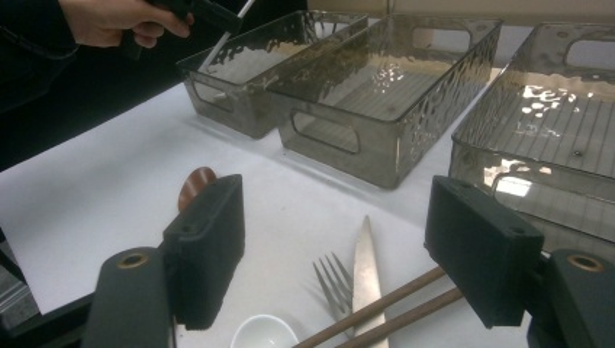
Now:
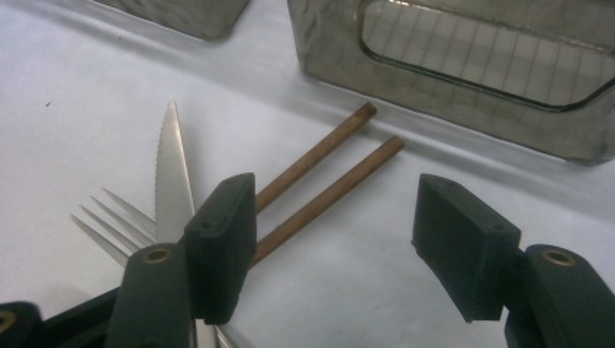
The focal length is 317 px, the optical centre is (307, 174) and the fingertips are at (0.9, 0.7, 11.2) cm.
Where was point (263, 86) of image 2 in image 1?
[418, 218]
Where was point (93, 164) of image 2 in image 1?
[307, 244]
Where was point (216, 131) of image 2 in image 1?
[388, 239]
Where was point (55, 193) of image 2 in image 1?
[283, 256]
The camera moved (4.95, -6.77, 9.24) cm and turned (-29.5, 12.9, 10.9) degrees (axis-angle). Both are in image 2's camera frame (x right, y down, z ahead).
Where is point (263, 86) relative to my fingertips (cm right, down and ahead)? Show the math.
In image 1: (418, 218)
Lens distortion: small
Without the rotation = (418, 218) rotated by (29.5, -12.9, -10.9) degrees = (337, 35)
Disparity in x = 337 - 263 = 74 px
Pixels from centre = 337 - 307 = 30 px
Depth = (focal length * move right - pixels from centre * move ahead) / disparity = (317 * 4.95 - 30 * 9.24) / 74 = (1569.15 - 277.2) / 74 = 1291.95 / 74 = 17.5 cm
Right of the camera = (x - centre x) * depth / focal length = (263 - 307) * 17.5 / 317 = -2.4 cm
Down from the camera = (y - centre y) * depth / focal length = (86 - 174) * 17.5 / 317 = -4.9 cm
Offset = (right, down, depth) - fingertips = (-2.4, -4.9, 17.5) - (0.9, 0.7, 11.2) = (-3.3, -5.6, 6.3) cm
If I closed now, would that point be between the fingertips? no
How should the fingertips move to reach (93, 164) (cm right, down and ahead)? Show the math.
In image 1: (307, 244)
Lens distortion: small
Without the rotation = (307, 244) rotated by (29.5, -12.9, -10.9) degrees = (230, 83)
Disparity in x = 230 - 93 = 137 px
Pixels from centre = 230 - 307 = -77 px
Depth = (focal length * move right - pixels from centre * move ahead) / disparity = (317 * 4.95 - (-77) * 9.24) / 137 = (1569.15 - (-711.48)) / 137 = 2280.63 / 137 = 16.6 cm
Right of the camera = (x - centre x) * depth / focal length = (93 - 307) * 16.6 / 317 = -11.2 cm
Down from the camera = (y - centre y) * depth / focal length = (164 - 174) * 16.6 / 317 = -0.5 cm
Offset = (right, down, depth) - fingertips = (-11.2, -0.5, 16.6) - (0.9, 0.7, 11.2) = (-12.1, -1.2, 5.4) cm
If I closed now, would that point be between the fingertips? no
